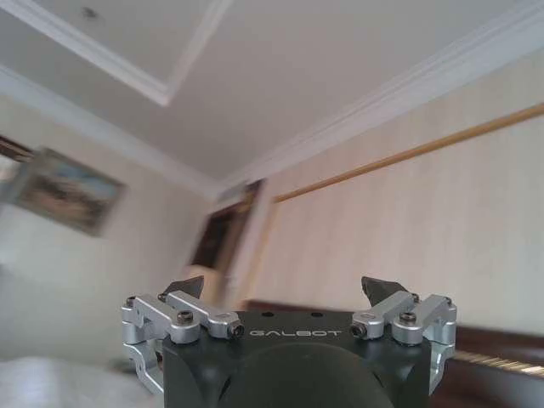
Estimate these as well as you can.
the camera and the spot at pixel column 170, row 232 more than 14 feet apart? No
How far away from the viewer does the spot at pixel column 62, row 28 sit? About 7.0 feet
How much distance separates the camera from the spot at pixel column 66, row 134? About 9.4 feet
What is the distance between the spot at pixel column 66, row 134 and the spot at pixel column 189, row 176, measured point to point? About 3.8 feet
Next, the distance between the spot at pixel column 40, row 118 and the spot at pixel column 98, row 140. About 1.5 feet
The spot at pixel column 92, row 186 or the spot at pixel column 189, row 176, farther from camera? The spot at pixel column 189, row 176
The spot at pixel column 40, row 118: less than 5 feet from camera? No
